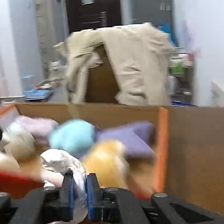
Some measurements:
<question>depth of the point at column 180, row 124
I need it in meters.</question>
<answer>approximately 0.493 meters</answer>
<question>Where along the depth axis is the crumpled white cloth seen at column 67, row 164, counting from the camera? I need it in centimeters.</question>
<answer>approximately 13.8 centimeters</answer>
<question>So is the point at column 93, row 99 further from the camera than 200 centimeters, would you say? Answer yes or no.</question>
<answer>no</answer>
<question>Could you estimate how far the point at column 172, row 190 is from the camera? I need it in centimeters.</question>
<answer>approximately 30.9 centimeters</answer>
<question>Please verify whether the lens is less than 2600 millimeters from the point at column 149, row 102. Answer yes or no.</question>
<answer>yes</answer>
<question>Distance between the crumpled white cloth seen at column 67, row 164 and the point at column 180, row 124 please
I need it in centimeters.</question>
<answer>approximately 40.0 centimeters</answer>
